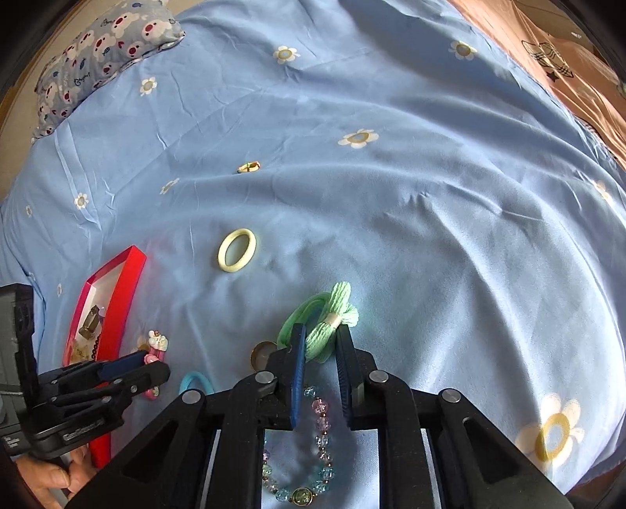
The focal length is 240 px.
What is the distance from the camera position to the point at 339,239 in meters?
0.169

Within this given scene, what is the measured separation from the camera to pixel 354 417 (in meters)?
0.065

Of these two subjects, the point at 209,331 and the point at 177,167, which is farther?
the point at 177,167

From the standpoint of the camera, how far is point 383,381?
7.4cm

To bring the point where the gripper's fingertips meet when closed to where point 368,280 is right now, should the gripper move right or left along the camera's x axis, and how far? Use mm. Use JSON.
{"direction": "right", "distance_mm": 29}

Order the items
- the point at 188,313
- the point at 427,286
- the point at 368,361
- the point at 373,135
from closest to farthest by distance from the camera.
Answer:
the point at 368,361, the point at 427,286, the point at 188,313, the point at 373,135

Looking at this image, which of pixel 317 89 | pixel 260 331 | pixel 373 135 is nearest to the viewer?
pixel 260 331

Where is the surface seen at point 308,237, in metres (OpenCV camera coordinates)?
(-0.007, -0.024, 0.180)

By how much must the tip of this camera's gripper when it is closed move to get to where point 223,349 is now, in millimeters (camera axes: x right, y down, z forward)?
(-67, 20, 23)

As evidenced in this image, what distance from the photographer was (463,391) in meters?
0.088

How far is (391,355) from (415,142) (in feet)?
0.668

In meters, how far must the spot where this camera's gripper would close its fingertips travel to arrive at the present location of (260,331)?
0.044

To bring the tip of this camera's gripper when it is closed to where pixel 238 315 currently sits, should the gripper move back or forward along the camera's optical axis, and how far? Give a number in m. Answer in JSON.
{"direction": "forward", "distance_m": 0.034}

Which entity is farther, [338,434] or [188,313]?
[188,313]

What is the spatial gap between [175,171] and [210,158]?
9.9 cm

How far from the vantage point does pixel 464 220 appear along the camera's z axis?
0.138 meters

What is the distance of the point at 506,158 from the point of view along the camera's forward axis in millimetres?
196

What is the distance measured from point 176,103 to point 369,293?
532 mm

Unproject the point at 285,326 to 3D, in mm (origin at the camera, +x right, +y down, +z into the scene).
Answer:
(-19, 33, 136)

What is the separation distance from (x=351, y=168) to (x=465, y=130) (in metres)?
0.200

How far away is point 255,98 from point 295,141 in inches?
6.93

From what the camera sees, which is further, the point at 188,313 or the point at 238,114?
the point at 238,114

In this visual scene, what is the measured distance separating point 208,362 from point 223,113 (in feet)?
1.395

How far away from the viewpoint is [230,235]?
201 millimetres

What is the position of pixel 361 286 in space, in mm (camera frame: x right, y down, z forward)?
(26, 10, 143)

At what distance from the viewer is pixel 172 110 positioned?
0.355 meters

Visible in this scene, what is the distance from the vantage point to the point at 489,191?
141 mm
